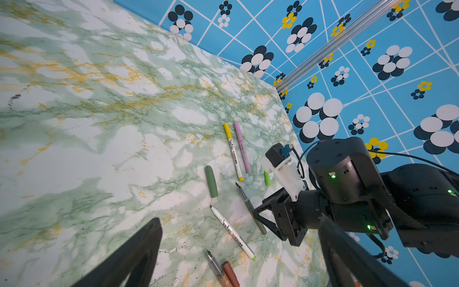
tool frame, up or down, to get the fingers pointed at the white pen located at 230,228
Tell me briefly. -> You'd move down.
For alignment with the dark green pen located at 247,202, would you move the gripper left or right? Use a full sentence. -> Relative to the gripper, the dark green pen located at 247,202 is on the right.
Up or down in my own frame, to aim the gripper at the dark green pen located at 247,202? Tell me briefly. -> You'd move down.
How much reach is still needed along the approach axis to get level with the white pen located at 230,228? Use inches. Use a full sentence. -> Along where the gripper points, the separation between its tips and the white pen located at 230,228 is 5.1 inches.
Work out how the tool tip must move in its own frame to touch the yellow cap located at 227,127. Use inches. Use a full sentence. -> It's 1.1 inches to the left, 3.3 inches down and 12.4 inches forward in the gripper's frame.
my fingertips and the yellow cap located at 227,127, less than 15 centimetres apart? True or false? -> False.
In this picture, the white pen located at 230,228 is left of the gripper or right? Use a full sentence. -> The white pen located at 230,228 is positioned to the gripper's left.
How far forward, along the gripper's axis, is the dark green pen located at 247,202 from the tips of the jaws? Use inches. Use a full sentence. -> In the pointing direction, the distance still to close between the jaws and the dark green pen located at 247,202 is 7.5 inches.
